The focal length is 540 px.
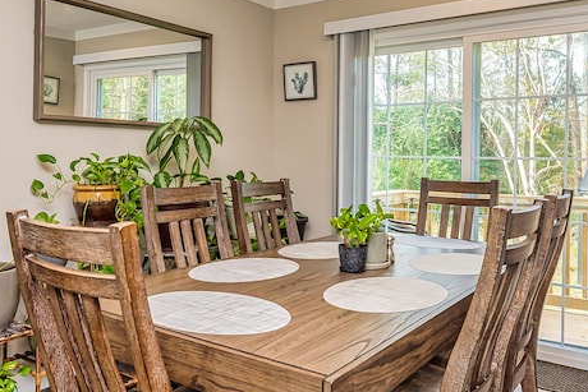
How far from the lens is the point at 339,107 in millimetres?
3935

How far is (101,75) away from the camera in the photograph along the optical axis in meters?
2.98

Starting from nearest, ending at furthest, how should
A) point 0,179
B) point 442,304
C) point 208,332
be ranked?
point 208,332
point 442,304
point 0,179

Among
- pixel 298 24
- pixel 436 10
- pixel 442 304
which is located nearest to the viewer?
pixel 442 304

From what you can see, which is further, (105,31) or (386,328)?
(105,31)

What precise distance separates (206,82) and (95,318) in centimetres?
276

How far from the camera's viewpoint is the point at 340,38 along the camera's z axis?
390cm

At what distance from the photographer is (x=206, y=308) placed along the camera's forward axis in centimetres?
151

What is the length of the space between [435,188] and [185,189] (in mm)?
1506

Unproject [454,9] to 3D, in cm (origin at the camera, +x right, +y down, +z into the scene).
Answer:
(102, -119, 343)

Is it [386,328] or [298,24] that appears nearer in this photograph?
[386,328]

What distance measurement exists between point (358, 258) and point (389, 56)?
228cm

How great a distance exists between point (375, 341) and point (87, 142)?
2.23 metres

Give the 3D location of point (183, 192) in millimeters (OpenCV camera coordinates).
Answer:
(-475, -17, 2300)

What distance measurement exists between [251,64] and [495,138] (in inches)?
72.5

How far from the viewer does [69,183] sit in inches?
113

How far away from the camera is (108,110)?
9.98 ft

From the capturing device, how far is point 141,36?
10.5ft

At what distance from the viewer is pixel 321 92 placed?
13.4ft

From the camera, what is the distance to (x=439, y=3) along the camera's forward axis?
3506 millimetres

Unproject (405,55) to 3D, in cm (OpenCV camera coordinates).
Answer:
(79, -99, 380)

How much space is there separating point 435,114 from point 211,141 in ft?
5.12

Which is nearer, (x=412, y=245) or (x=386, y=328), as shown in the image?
(x=386, y=328)
